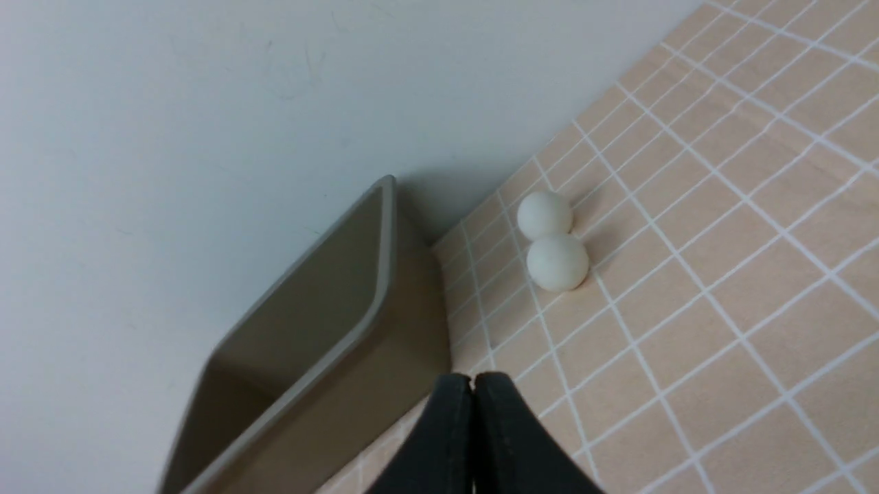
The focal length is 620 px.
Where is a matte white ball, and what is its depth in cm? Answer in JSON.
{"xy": [557, 252], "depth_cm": 39.4}
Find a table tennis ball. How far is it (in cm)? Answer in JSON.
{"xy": [544, 217], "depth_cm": 43.8}
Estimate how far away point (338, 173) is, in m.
0.595
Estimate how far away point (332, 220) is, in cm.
62.3
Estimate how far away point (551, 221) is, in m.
0.439
